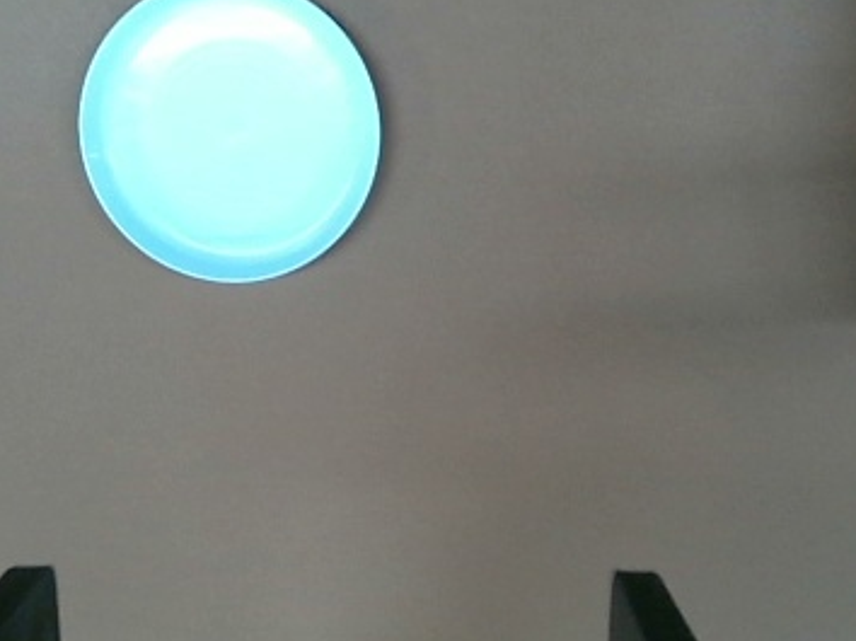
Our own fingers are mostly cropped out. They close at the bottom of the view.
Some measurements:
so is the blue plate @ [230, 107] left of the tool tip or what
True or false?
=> True
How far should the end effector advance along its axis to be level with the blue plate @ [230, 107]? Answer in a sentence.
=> Along where the gripper points, the separation between its tips and the blue plate @ [230, 107] is 0.423 meters.
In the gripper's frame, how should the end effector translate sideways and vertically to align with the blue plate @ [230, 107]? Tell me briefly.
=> You'd move 0.089 meters to the left and 0.125 meters up.
